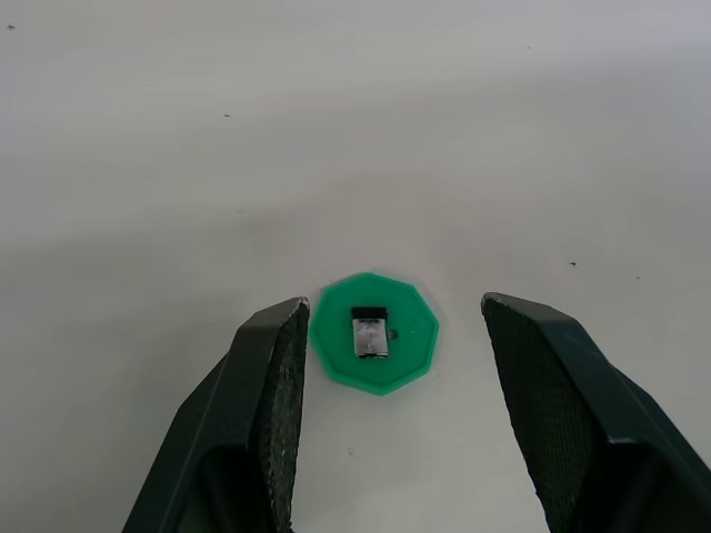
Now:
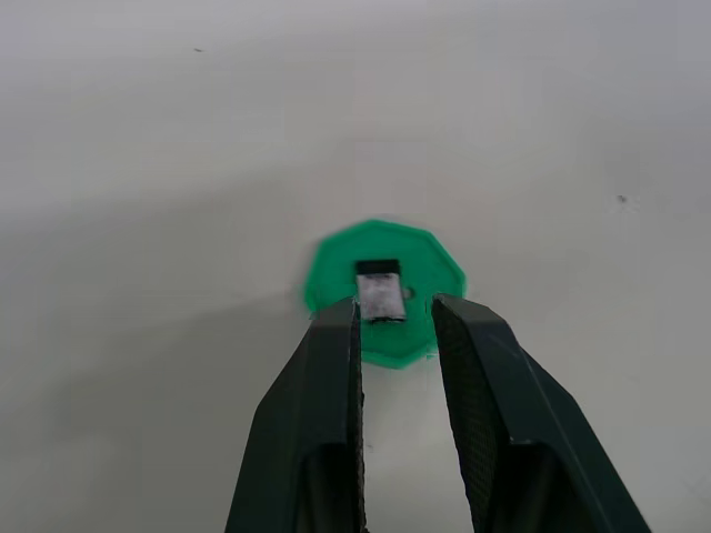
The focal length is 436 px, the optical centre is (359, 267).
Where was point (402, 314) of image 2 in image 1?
[386, 351]
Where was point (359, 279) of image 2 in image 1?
[354, 322]
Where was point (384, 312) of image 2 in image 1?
[372, 349]
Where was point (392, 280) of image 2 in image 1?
[380, 324]
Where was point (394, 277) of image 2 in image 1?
[382, 321]
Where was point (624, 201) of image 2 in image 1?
[581, 262]
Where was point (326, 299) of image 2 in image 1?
[327, 334]
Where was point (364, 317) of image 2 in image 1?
[358, 350]
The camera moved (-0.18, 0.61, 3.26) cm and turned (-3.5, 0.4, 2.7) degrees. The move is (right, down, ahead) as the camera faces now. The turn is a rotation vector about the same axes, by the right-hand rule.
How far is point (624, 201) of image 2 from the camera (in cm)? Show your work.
Match in image 1: (581, 262)
Lens distortion: small
Corrected for the turn = (581, 262) rotated by (3.5, -0.4, -2.7) degrees = (577, 225)
Shift in x = 577 - 624 = -47 px
Pixels from centre = 577 - 359 = 218 px
Depth = (focal length * move right - pixels from centre * move ahead) / shift = (436 * (-0.18) - 218 * 3.26) / (-47) = (-78.48 - 710.68) / (-47) = -789.16 / (-47) = 16.8 cm
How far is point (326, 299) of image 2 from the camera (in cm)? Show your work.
Match in image 1: (327, 334)
Lens distortion: small
Corrected for the turn = (327, 334) rotated by (3.5, -0.4, -2.7) degrees = (327, 308)
Shift in y = 308 - 299 = 9 px, too small to triangulate
Depth by eye ≈ 12.9 cm
